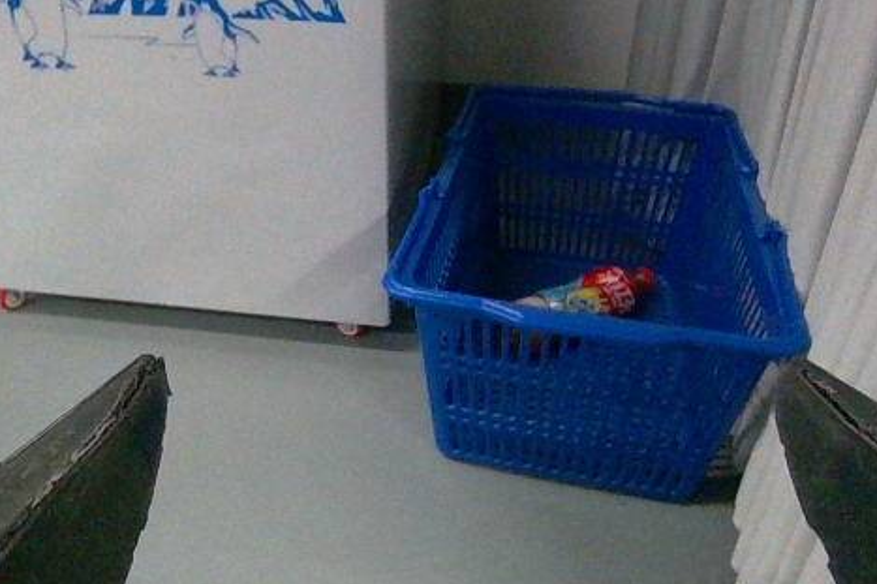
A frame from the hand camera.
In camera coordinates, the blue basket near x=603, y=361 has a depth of 64.7 centimetres.
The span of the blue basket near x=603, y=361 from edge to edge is 32.8 centimetres.
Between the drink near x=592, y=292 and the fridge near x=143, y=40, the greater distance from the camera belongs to the drink.
